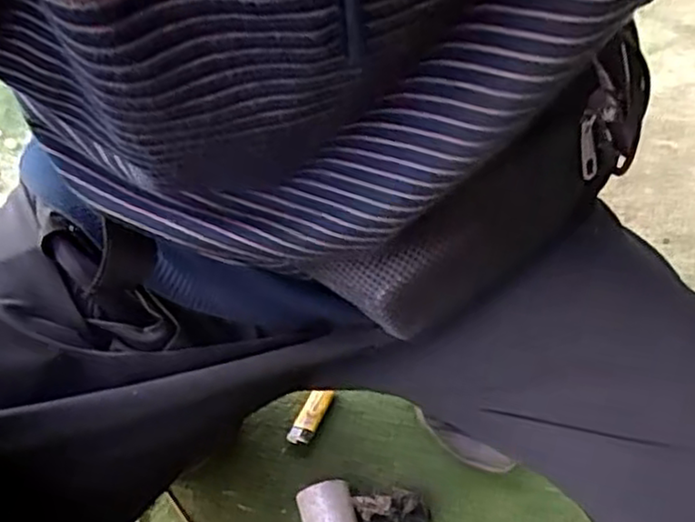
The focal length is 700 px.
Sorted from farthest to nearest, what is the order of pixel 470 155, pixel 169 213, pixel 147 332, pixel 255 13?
pixel 147 332 → pixel 169 213 → pixel 470 155 → pixel 255 13

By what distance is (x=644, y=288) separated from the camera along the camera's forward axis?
0.465 metres

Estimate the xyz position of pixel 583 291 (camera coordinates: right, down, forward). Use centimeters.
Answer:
(16.3, 2.3, 47.2)

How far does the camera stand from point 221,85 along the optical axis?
28.4 centimetres

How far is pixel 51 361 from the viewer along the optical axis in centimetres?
42.4

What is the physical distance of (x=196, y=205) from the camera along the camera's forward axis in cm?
38.6

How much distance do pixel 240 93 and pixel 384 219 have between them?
94 millimetres

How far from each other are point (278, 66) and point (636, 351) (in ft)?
0.990

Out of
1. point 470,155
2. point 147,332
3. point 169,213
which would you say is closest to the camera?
point 470,155

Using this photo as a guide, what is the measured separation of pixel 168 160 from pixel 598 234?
12.08 inches

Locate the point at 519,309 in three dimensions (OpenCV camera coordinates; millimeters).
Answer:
(121, 36, 480)

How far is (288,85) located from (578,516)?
53.6 cm

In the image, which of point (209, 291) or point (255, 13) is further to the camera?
point (209, 291)

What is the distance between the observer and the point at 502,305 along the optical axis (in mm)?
485

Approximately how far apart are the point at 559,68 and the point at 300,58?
0.330ft

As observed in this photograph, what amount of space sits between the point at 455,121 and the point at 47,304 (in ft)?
0.897

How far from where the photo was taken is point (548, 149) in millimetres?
411

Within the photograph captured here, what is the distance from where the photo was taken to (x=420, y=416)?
0.740m

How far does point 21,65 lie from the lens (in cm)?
30.4

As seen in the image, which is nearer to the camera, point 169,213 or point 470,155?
point 470,155

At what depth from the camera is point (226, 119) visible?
0.296 metres

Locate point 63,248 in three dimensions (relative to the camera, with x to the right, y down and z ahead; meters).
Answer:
(-0.174, -0.003, 0.453)
